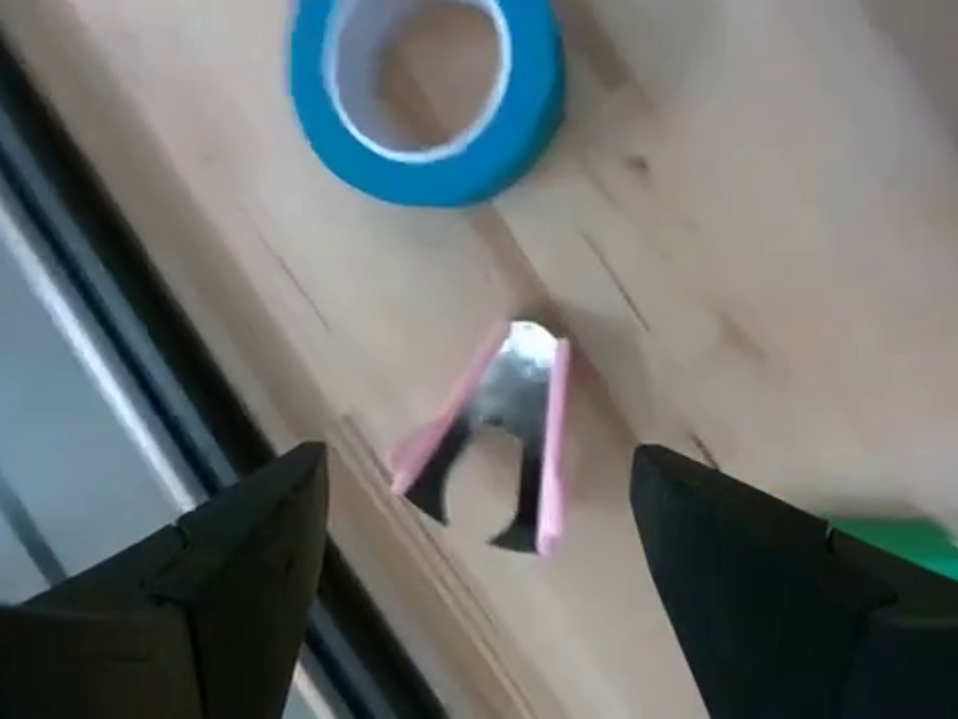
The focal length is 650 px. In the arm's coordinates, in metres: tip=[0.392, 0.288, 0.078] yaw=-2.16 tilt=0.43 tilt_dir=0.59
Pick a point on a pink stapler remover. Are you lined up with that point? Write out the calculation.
Pink stapler remover: at (507, 396)
Spot straight below the gripper: (561, 413)
Offset right in the picture ≈ -0.013 m
Offset up in the picture ≈ 0.003 m
Picture right, in the arm's axes = (cos(yaw), sin(yaw)) = (cos(-2.16), sin(-2.16)) = (-0.556, -0.831)
Picture up, in the arm's axes = (-sin(yaw), cos(yaw)) = (0.831, -0.556)
Move = offset right × picture right + offset up × picture up = -0.013 × (-0.556, -0.831) + 0.003 × (0.831, -0.556) = (0.010, 0.009) m
Goal = tip + move = (0.392, 0.288) + (0.010, 0.009) = (0.402, 0.297) m
Distance to move = √(0.010² + 0.009²) = 0.013 m
Lined up (within 0.02 m)? 0.013 < 0.02, so yes
